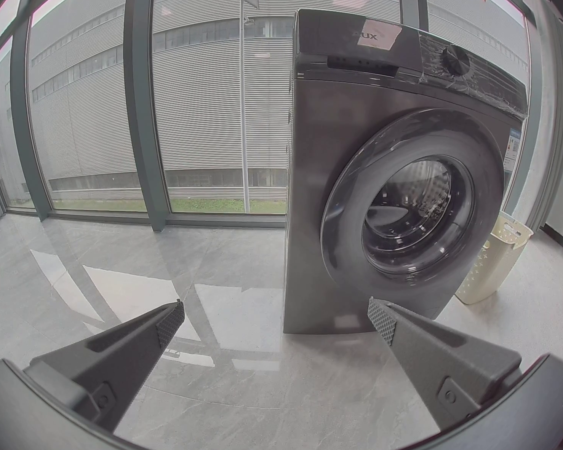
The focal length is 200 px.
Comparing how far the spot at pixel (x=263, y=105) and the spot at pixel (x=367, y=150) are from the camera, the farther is the spot at pixel (x=263, y=105).
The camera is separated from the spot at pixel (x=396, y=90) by 25.3 cm.
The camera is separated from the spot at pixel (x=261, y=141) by 101.3 cm.
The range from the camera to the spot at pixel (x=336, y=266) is 42.5 cm.
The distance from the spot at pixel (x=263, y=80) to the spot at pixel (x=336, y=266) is 94.3 cm.
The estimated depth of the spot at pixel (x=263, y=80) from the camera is 83.8 cm.
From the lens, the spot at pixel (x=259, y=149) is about 103.4 cm away.
